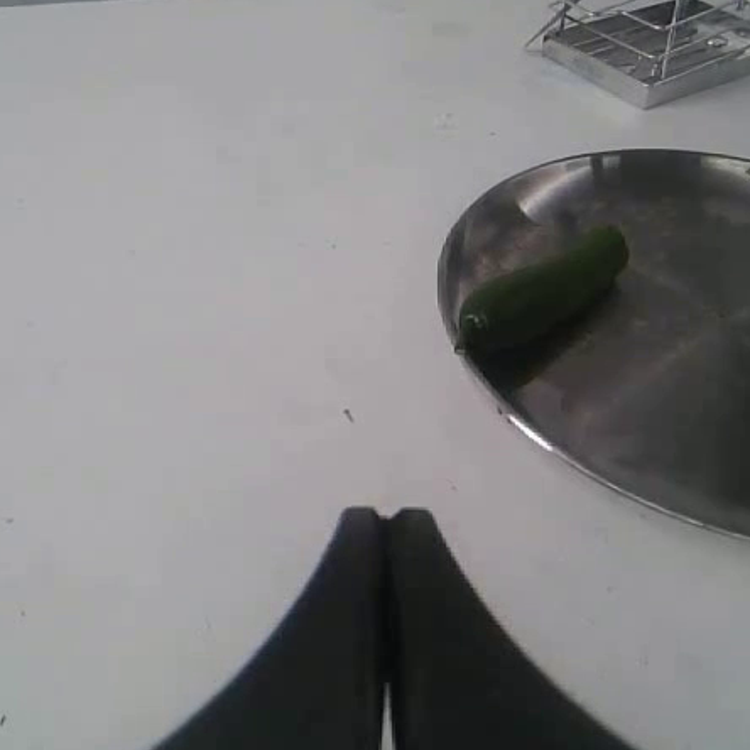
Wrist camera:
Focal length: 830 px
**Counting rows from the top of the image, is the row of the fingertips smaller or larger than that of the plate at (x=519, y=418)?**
larger

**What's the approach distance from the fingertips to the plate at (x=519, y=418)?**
about 19.0 cm

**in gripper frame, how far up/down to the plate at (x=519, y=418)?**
6.6 cm down

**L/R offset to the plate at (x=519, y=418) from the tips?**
5.4 cm to the right

